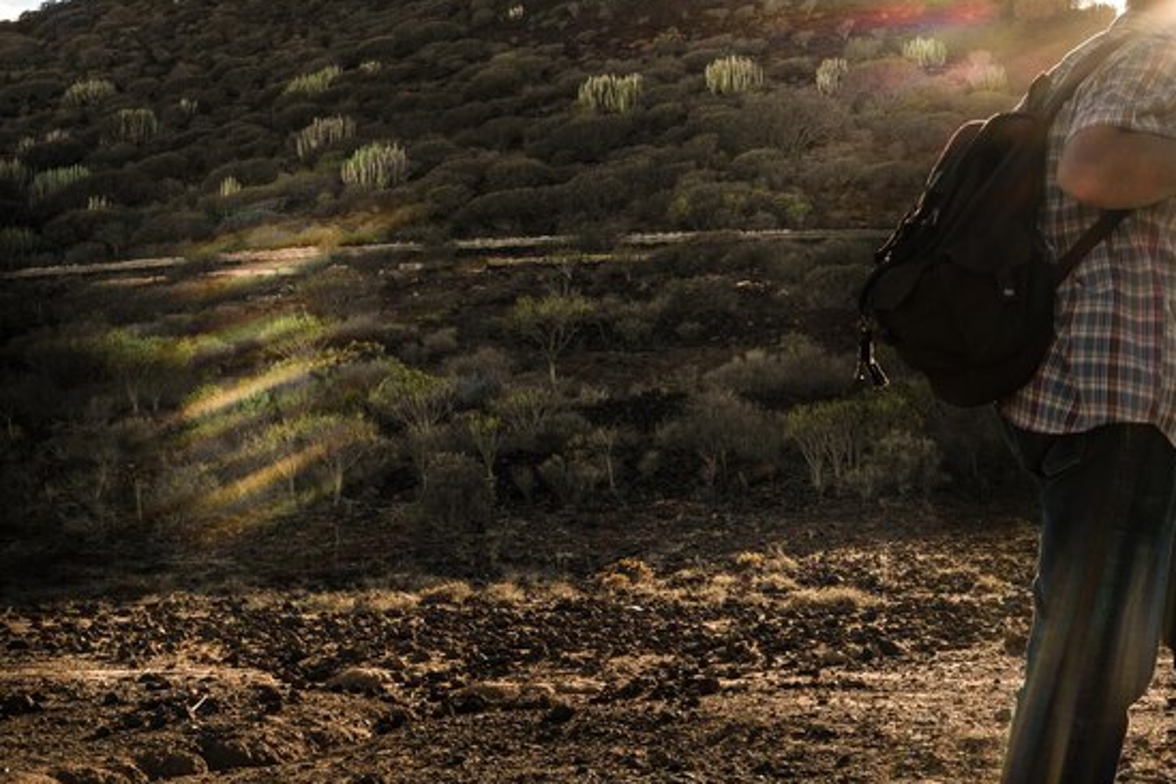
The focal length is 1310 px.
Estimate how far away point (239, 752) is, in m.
4.69
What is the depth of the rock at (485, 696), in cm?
544.5
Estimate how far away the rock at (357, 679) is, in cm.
577.0
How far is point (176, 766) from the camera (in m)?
4.62
